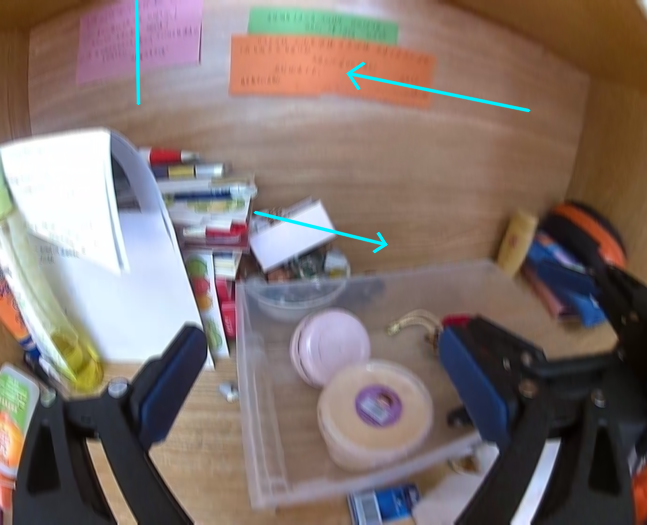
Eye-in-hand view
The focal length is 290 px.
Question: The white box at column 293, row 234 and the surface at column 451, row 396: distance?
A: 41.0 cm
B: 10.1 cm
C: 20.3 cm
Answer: C: 20.3 cm

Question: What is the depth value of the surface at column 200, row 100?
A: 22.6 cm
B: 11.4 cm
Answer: A: 22.6 cm

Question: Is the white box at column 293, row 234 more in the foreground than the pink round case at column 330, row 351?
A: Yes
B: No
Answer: B: No

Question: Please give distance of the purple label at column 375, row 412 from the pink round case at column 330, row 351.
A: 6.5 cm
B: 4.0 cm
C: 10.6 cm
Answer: A: 6.5 cm

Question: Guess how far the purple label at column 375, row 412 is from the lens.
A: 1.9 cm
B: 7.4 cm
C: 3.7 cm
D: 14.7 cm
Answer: D: 14.7 cm

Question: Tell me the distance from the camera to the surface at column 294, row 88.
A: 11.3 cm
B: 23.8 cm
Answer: B: 23.8 cm

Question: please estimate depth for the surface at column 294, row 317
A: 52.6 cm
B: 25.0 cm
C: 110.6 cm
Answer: B: 25.0 cm

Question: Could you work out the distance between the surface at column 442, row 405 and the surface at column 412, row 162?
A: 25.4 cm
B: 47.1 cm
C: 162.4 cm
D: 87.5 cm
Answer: A: 25.4 cm

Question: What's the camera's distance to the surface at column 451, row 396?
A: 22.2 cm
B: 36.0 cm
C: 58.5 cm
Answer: A: 22.2 cm

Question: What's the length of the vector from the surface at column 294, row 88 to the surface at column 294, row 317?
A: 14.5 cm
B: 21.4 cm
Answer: B: 21.4 cm

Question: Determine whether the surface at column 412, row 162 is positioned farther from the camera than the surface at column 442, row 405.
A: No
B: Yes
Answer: B: Yes

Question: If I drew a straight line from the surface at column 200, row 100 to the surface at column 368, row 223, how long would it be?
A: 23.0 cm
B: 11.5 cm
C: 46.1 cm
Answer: A: 23.0 cm

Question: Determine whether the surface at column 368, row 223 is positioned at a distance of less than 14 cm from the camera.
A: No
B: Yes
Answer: A: No

